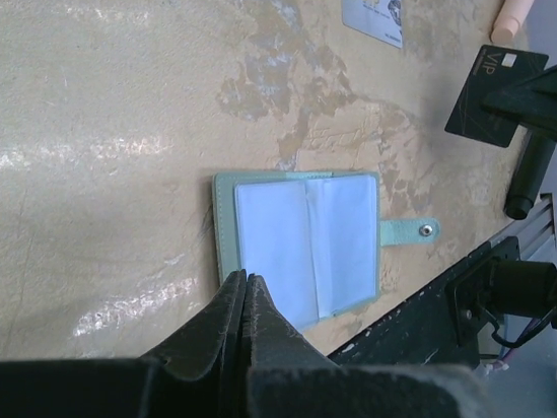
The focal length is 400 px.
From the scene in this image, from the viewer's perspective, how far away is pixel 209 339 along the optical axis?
84 mm

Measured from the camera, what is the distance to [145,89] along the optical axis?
7.66 inches

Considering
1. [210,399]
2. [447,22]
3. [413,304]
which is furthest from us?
[447,22]

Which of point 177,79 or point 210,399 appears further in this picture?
point 177,79

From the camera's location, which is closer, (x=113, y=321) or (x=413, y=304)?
(x=113, y=321)

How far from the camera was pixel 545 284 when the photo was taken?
405 mm

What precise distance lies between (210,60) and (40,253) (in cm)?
13.3

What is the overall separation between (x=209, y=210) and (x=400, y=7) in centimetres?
27.4

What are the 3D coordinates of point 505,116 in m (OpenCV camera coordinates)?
(0.191, -0.078, 0.336)

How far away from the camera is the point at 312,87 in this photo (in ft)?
0.913

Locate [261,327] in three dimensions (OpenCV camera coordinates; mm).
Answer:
(-4, 27, 91)

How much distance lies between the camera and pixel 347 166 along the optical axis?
0.304 meters

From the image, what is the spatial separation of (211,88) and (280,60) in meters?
0.061

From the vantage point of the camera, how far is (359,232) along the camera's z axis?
293mm

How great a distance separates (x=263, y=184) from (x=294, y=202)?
0.091 ft

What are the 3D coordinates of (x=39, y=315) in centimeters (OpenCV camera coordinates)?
(-10.0, 4.4, 16.1)

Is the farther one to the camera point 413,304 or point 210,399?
point 413,304

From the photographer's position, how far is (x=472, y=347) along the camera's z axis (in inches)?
17.35

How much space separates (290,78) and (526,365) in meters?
0.550

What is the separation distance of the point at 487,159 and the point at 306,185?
340 mm

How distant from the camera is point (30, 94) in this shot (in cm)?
16.1

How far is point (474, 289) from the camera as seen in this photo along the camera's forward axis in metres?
0.430

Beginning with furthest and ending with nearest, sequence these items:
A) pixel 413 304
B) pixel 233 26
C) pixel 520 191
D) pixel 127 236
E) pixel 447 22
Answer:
1. pixel 520 191
2. pixel 447 22
3. pixel 413 304
4. pixel 233 26
5. pixel 127 236
